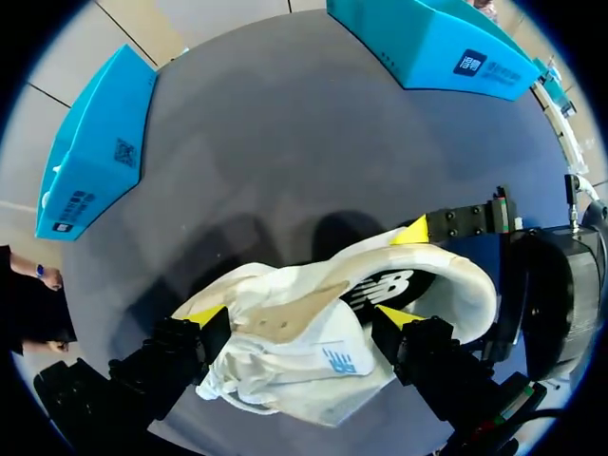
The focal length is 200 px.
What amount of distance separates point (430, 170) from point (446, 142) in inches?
2.22

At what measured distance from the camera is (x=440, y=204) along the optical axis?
0.599 feet

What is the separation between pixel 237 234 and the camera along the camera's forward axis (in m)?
0.203

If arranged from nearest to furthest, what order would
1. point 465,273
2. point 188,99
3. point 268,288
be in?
1. point 465,273
2. point 268,288
3. point 188,99

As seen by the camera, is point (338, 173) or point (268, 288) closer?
point (268, 288)

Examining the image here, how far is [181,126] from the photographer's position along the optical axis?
0.744ft

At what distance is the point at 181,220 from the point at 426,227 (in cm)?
24.9

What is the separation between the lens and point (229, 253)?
20.3 centimetres

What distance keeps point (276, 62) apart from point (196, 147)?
0.584 feet

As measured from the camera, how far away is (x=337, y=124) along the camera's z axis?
0.202 m

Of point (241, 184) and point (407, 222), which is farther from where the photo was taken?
point (241, 184)

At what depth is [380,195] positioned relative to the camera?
19.1cm

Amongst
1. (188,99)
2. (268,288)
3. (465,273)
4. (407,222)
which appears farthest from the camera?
(188,99)

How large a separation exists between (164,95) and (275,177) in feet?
1.006

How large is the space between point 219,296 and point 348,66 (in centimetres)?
32.1

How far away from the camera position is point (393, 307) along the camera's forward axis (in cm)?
14.8

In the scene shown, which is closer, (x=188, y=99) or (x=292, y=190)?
(x=292, y=190)

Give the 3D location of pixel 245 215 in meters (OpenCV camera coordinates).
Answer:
(-0.059, -0.018, 0.204)

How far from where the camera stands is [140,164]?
22.9 centimetres

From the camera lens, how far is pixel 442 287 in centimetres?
12.0

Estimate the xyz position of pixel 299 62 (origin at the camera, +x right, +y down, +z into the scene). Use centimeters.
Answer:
(-0.4, -25.1, 21.7)

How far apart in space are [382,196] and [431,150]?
3.72 inches

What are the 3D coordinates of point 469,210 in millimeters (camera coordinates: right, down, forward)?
(115, -15, 102)
